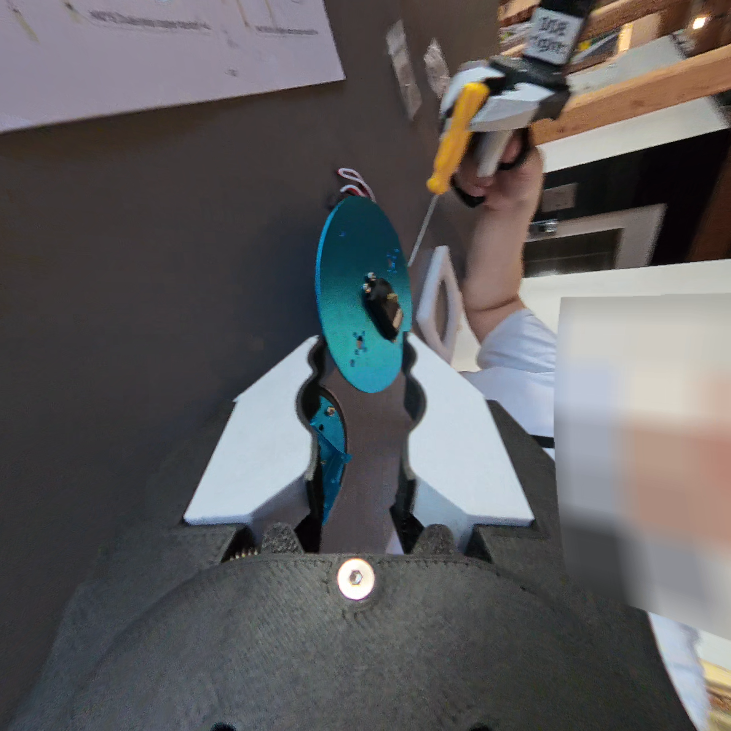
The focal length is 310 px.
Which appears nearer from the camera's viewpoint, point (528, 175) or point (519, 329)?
point (528, 175)

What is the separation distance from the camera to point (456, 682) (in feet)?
0.131

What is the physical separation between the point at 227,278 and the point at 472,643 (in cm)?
14.9

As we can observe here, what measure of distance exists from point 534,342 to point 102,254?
1.660 feet

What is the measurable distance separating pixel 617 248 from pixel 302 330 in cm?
640.9

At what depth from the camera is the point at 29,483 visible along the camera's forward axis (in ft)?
0.293

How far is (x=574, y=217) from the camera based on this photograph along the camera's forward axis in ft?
15.569

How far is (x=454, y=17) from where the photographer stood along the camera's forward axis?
410 millimetres

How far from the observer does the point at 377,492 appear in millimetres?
280

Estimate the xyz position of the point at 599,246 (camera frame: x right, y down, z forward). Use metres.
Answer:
(3.751, -1.908, 4.918)

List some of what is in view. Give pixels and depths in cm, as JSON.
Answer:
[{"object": "screwdriver", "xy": [455, 134], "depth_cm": 22.0}, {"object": "dark table", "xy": [138, 276], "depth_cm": 11.1}, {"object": "teal metal disc", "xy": [356, 292], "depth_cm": 17.7}]

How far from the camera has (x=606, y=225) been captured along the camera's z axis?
15.254 feet

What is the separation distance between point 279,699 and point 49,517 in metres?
0.101

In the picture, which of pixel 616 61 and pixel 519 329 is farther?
pixel 616 61

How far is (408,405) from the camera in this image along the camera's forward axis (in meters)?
0.101

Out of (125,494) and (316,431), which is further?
(316,431)

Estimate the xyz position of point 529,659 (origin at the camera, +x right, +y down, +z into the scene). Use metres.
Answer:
(0.022, 0.040, 0.042)

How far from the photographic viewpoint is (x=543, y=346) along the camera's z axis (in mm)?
466
